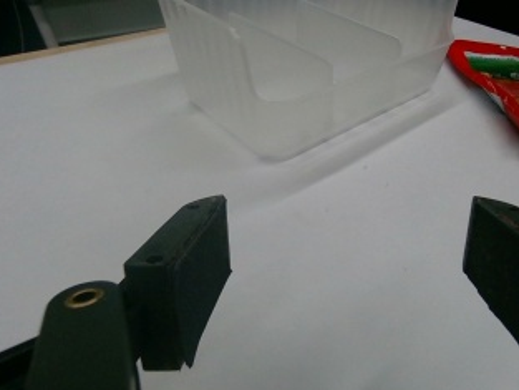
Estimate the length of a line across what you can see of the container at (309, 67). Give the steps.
True size ≈ 23.0 cm
Edges: (183, 80), (435, 80)
Size in the image = 435 - 183 = 252 px
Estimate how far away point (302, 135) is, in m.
0.257
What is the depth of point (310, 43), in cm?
35.3
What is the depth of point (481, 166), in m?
0.278
